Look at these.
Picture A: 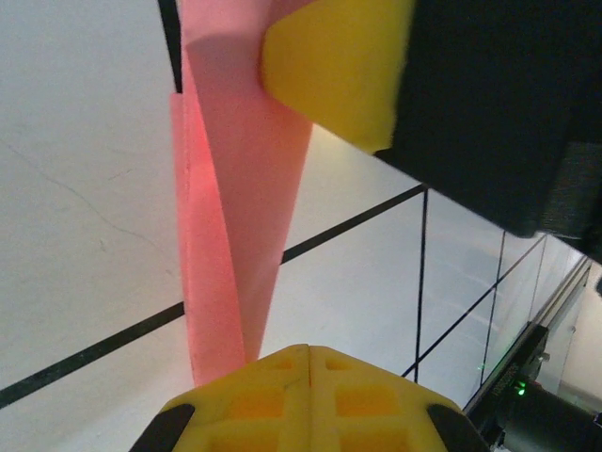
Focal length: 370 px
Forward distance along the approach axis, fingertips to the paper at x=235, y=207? 0.017 m
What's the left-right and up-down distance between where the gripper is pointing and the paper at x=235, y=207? left 0.017 m, then up 0.036 m
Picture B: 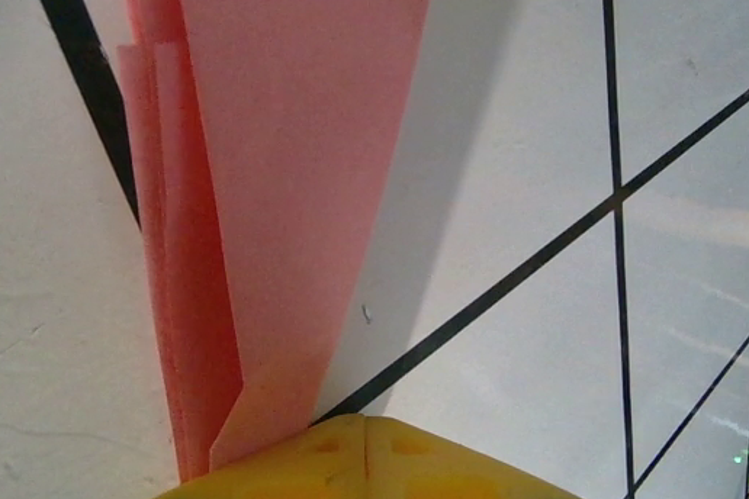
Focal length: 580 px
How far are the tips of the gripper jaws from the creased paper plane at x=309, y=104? 0.055 m
